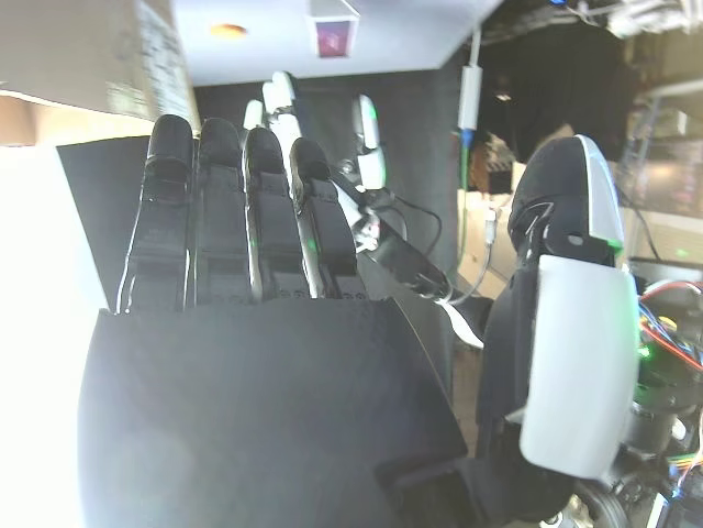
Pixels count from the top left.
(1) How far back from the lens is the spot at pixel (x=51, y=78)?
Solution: 0.170 m.
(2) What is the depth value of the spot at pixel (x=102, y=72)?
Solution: 0.212 m.
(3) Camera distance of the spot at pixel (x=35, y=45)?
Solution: 0.161 m.
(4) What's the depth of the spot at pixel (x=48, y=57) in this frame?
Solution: 0.169 m.
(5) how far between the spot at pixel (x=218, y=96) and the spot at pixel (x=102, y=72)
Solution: 0.554 m.
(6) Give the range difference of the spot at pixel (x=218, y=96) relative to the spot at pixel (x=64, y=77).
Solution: 0.516 m.
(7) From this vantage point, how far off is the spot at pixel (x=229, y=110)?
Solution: 0.713 m.
